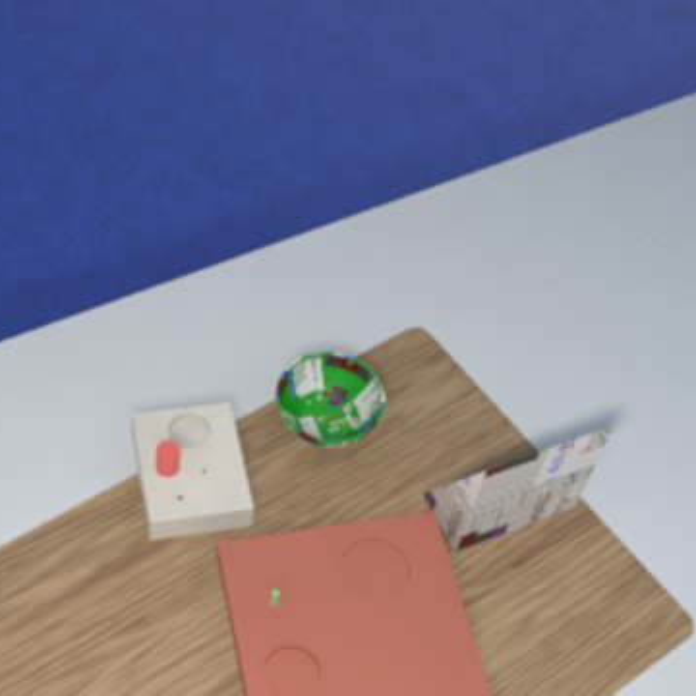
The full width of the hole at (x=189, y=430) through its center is 1.4 in.
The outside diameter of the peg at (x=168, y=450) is 0.8 in.
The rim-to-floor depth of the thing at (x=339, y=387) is 1.4 in.
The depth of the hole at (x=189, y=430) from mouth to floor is 0.4 in.
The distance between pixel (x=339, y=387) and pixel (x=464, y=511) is 6.8 in.
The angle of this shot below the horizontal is 52°.
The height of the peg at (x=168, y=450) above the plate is 1.0 in.
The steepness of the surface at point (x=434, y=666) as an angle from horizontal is 0°.
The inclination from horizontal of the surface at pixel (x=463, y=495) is 90°.
